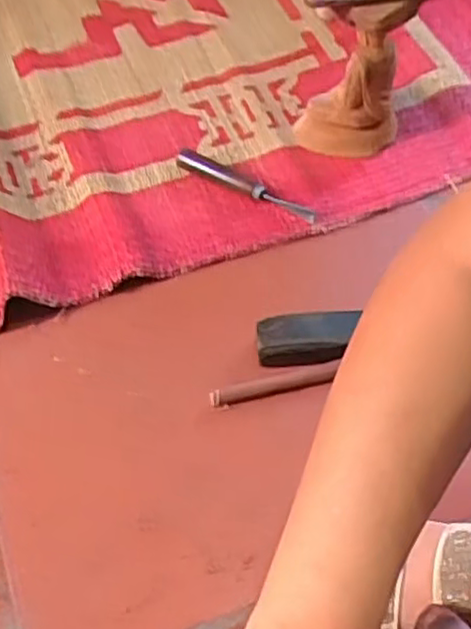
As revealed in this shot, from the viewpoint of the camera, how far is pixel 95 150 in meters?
0.804

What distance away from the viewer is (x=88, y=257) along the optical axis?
0.715 m

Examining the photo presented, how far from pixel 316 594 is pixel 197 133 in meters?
0.638

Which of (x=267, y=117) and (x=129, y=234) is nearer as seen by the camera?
(x=129, y=234)

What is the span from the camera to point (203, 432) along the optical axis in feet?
1.959

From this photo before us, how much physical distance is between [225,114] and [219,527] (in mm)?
505

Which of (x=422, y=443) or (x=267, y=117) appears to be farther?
(x=267, y=117)

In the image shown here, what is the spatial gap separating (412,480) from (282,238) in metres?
0.466

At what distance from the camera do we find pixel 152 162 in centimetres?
79.8

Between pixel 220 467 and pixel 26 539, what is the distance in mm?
168

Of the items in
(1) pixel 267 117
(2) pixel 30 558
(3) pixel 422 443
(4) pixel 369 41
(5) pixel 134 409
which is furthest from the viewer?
(1) pixel 267 117

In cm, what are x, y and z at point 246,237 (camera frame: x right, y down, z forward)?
(1.1, -7.6, 72.1)

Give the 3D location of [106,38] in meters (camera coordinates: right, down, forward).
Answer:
(-0.163, -0.346, 0.931)

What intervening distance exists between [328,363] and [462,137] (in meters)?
0.343

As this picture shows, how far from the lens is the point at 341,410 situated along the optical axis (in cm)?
31.1

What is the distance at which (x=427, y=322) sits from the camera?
0.304 metres

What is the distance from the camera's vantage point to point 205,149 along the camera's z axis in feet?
2.677

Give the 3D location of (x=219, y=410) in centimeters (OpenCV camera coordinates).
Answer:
(-1.4, 8.5, 60.6)

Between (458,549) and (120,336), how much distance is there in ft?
1.172

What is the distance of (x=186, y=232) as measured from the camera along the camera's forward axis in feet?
2.409

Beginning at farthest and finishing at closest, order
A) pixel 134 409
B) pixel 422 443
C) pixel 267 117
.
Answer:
pixel 267 117, pixel 134 409, pixel 422 443

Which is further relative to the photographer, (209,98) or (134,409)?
(209,98)

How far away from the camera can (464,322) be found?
301mm
